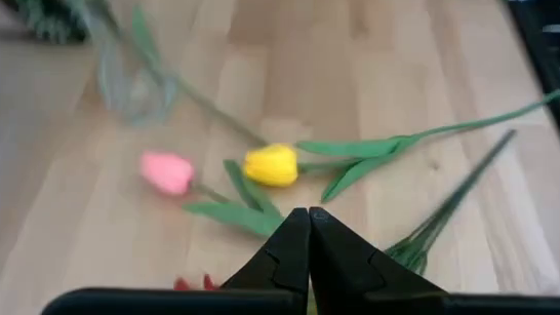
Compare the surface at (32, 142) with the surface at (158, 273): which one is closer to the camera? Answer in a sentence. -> The surface at (158, 273) is the nearer one.
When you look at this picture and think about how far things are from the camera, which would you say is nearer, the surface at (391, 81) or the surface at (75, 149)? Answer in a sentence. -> The surface at (75, 149) is nearer.
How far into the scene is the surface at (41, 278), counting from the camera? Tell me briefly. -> About 0.239 m from the camera.
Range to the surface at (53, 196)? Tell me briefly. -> 0.274 m or so.
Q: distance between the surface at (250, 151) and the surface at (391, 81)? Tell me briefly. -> Straight line: 0.168 m.
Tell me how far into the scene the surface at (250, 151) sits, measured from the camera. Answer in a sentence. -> The surface at (250, 151) sits about 0.304 m away.
